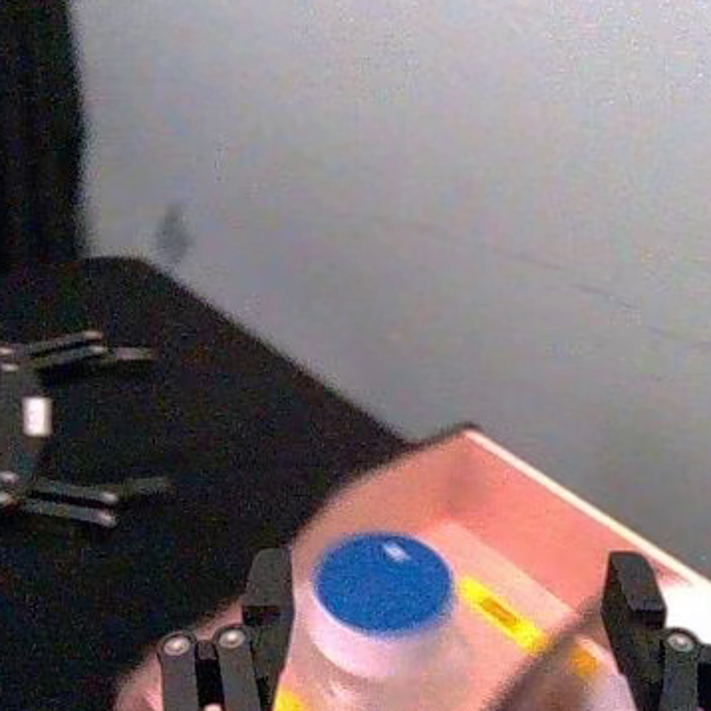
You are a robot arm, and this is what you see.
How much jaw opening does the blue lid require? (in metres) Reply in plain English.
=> Approximately 0.049 m.
